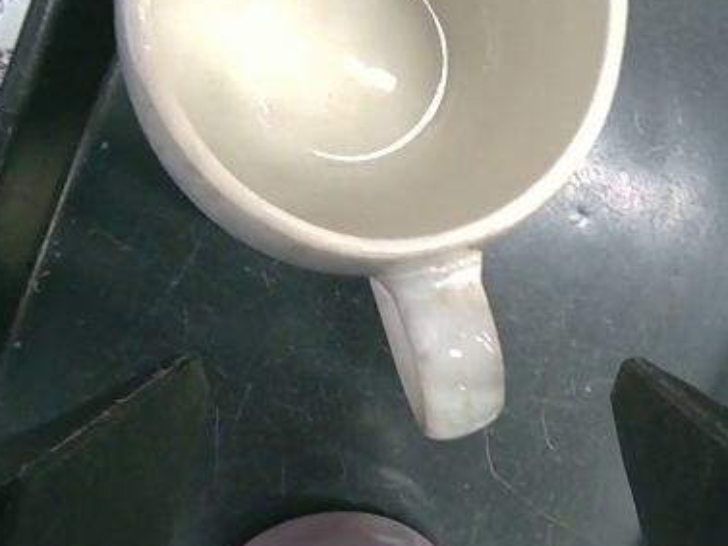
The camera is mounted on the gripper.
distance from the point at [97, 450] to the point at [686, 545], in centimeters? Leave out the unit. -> 8.5
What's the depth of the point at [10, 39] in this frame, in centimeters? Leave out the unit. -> 19.3
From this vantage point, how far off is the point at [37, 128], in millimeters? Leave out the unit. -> 183
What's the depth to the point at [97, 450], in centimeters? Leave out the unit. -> 10.4
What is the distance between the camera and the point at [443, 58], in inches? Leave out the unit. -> 7.5
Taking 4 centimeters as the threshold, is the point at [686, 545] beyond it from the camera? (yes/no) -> yes
